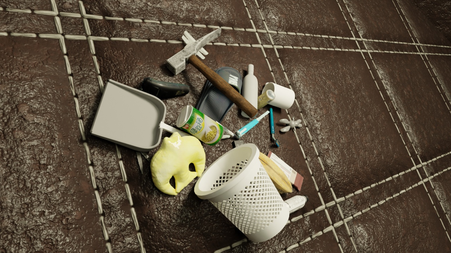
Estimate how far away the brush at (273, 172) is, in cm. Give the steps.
Edges: (261, 152), (288, 193)
Real size across the line of sight ≈ 15.0 cm
Apparent size = √((288 - 261)² + (193 - 152)²) = 49 px
Focal length ≈ 320 px
Distance = focal length × real size / apparent size = 320 × 15.0 / 49 = 98.0 cm
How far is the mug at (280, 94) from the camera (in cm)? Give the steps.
Edges: (262, 90), (294, 102)
Real size across the line of sight ≈ 12.0 cm
Apparent size = √((294 - 262)² + (102 - 90)²) = 34 px
Distance = focal length × real size / apparent size = 320 × 12.0 / 34 = 112.9 cm
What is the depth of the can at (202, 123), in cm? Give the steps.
Edges: (179, 113), (221, 138)
Real size across the line of sight ≈ 13.3 cm
Apparent size = √((221 - 179)² + (138 - 113)²) = 49 px
Distance = focal length × real size / apparent size = 320 × 13.3 / 49 = 86.9 cm
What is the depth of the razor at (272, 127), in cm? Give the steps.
Edges: (269, 108), (277, 147)
Real size across the line of sight ≈ 13.7 cm
Apparent size = √((277 - 269)² + (147 - 108)²) = 40 px
Distance = focal length × real size / apparent size = 320 × 13.7 / 40 = 109.6 cm
